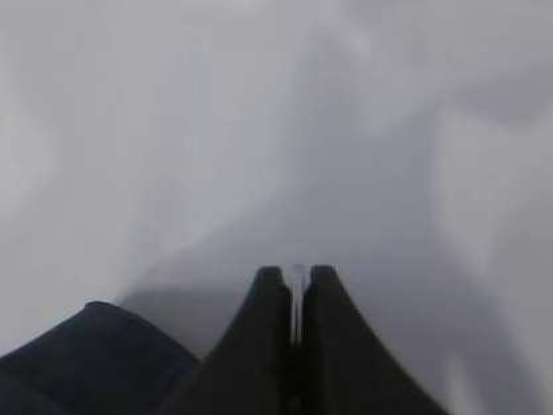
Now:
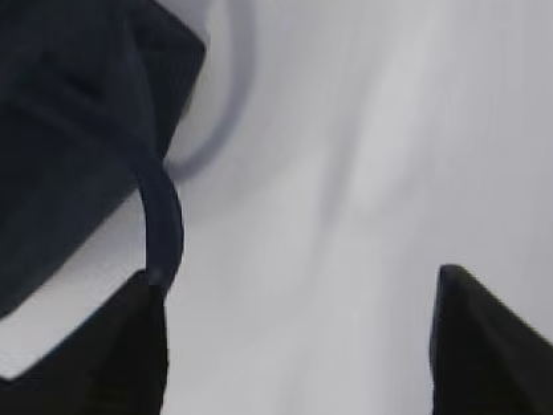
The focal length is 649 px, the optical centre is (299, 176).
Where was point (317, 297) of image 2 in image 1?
out of view
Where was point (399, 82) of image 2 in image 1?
out of view
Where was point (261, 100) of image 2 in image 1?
out of view
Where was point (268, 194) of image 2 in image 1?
out of view
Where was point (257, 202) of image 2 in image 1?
out of view
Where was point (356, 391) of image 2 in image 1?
out of view
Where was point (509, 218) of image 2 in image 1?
out of view
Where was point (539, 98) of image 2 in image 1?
out of view
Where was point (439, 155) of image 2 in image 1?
out of view
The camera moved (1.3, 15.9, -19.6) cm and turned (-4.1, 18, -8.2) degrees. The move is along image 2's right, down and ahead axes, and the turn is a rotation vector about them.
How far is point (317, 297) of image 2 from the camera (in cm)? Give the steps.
In image 1: out of view, so can't triangulate
Depth: about 40.4 cm
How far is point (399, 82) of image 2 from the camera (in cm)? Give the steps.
In image 1: out of view, so can't triangulate
Depth: about 40.4 cm
